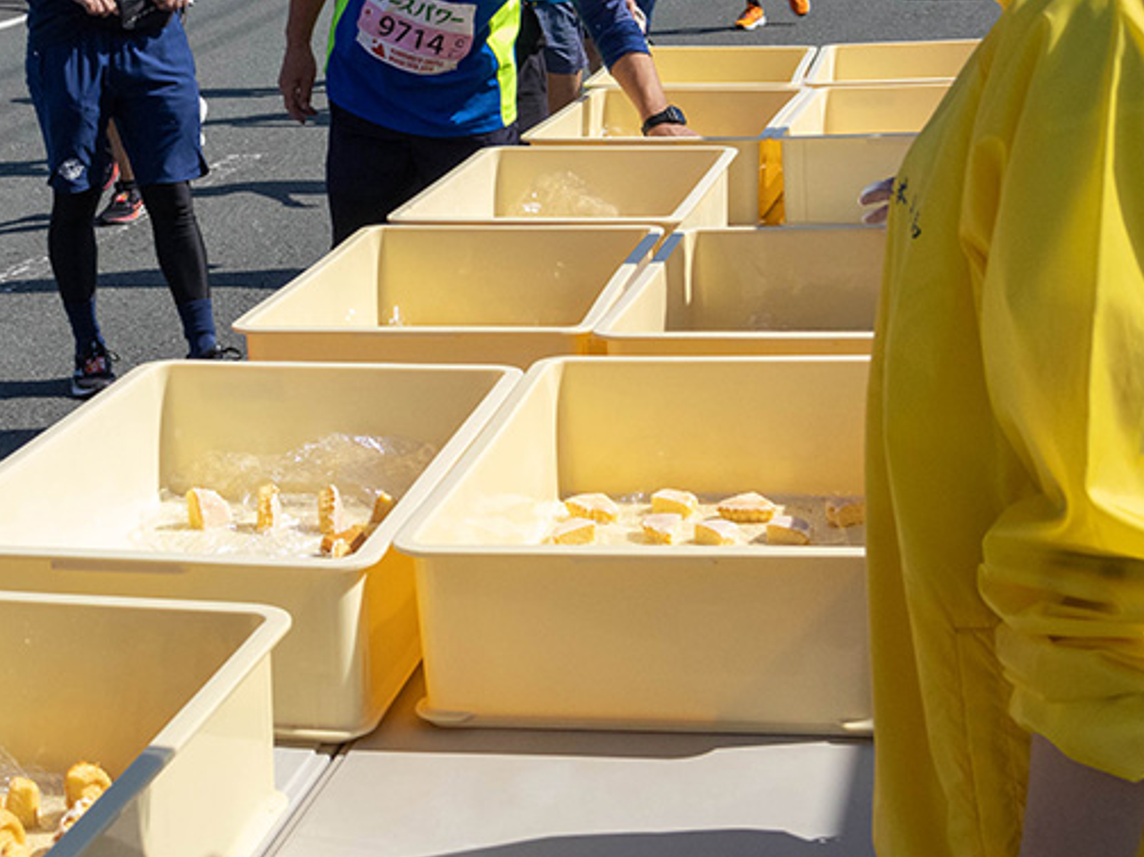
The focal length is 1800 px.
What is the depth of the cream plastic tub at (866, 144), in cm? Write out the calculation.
Endpoints: (762, 221), (948, 80)
Real size ≈ 41.4 cm
Size in the image = √((948 - 762)² + (221 - 80)²) = 233 px
Depth = focal length · real size / size in the image = 1800 · 41.4 / 233 = 319.8 cm
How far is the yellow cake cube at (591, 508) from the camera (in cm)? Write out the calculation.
Endpoints: (564, 501), (619, 513)
Real size ≈ 6.0 cm
Size in the image = √((619 - 564)² + (513 - 501)²) = 56 px
Depth = focal length · real size / size in the image = 1800 · 6.0 / 56 = 192.9 cm
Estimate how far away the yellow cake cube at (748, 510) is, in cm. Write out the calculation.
Endpoints: (716, 507), (780, 508)
Real size ≈ 6.7 cm
Size in the image = √((780 - 716)² + (508 - 507)²) = 64 px
Depth = focal length · real size / size in the image = 1800 · 6.7 / 64 = 188.4 cm
